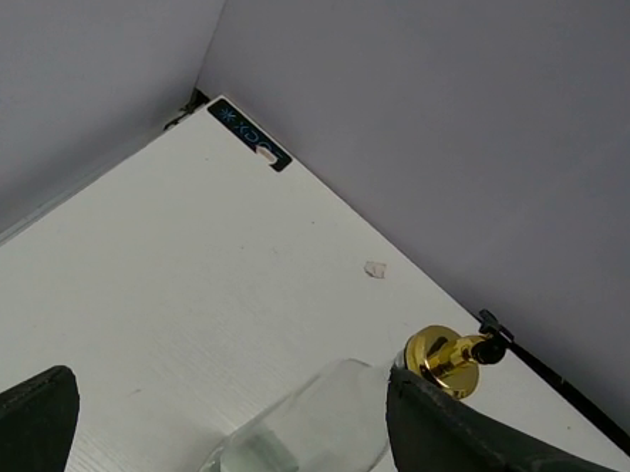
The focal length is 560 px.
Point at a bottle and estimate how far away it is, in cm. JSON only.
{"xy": [319, 440], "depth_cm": 30.8}
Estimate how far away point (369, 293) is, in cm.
60.7
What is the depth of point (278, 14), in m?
0.560
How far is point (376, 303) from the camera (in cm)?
60.4
